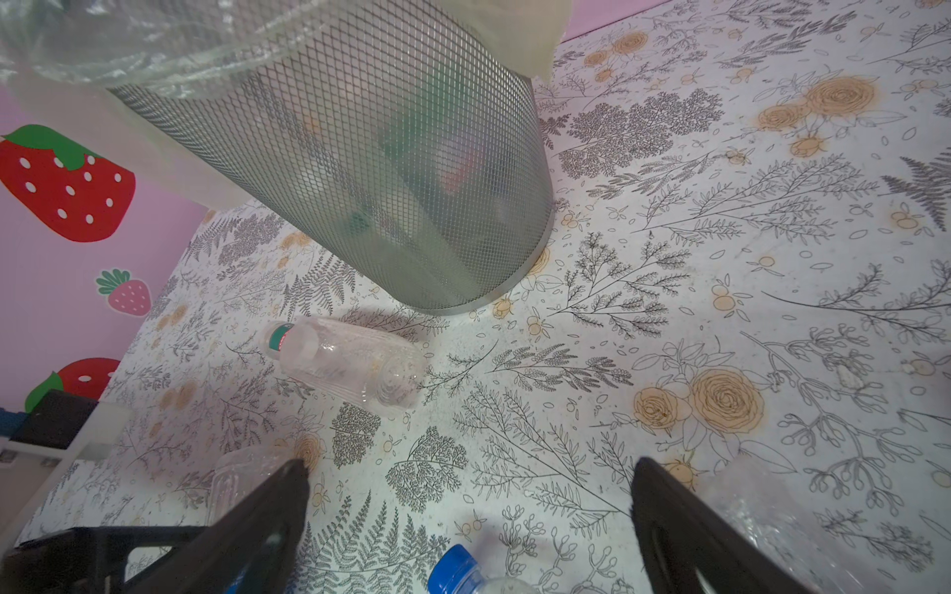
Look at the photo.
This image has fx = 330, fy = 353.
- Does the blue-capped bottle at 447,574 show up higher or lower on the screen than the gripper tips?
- lower
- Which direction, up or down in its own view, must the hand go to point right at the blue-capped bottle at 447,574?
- down
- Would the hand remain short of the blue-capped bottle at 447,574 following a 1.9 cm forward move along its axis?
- yes
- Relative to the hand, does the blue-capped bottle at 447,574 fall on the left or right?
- left
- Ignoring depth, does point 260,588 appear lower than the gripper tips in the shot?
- yes
